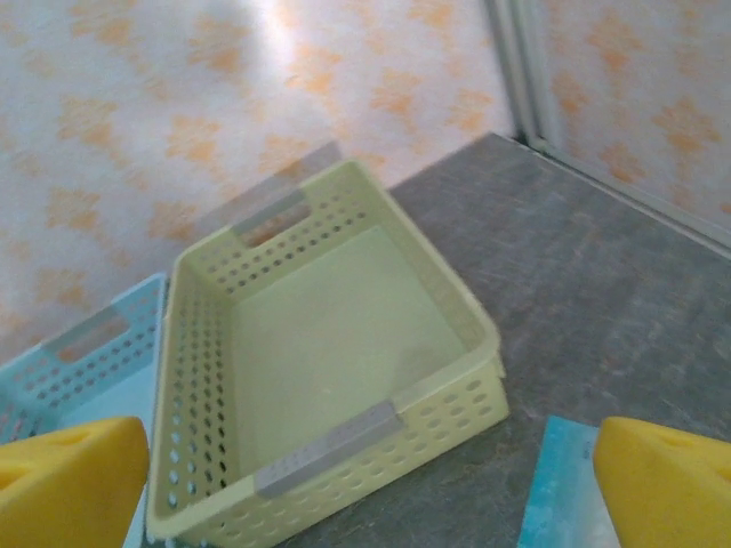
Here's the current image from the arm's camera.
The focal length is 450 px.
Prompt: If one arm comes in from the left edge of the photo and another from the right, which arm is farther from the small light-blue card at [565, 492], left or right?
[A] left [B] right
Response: [A]

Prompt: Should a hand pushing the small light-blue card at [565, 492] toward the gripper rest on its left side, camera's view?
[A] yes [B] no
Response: [B]

